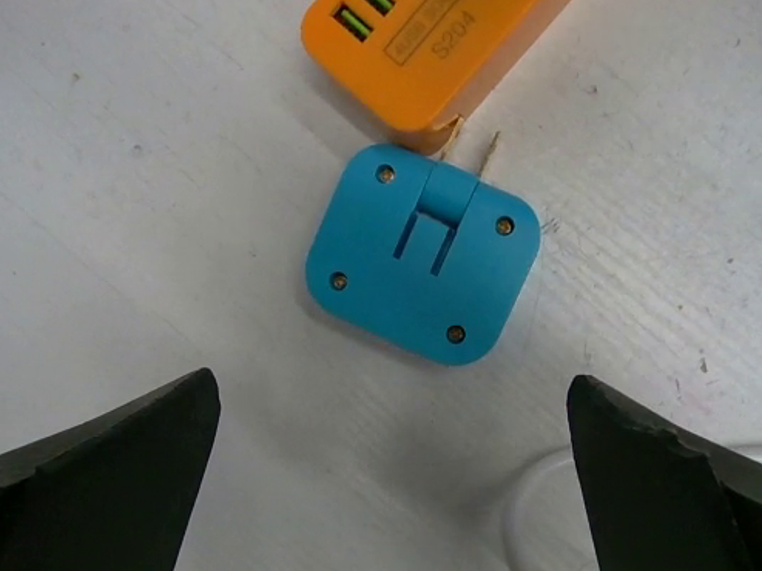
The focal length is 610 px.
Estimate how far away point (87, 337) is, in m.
0.21
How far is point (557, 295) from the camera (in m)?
0.20
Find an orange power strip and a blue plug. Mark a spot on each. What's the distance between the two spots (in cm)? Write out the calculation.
Orange power strip: pixel (418, 27), depth ≈ 16.7 cm
Blue plug: pixel (421, 255), depth ≈ 18.4 cm
Gap in the image plane ≈ 6.1 cm
Depth gap = 18.4 - 16.7 = 1.7 cm
Distance = √(gap in the image plane² + depth gap²) = √(6.1² + 1.7²) = 6.3 cm
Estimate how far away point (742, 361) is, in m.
0.19
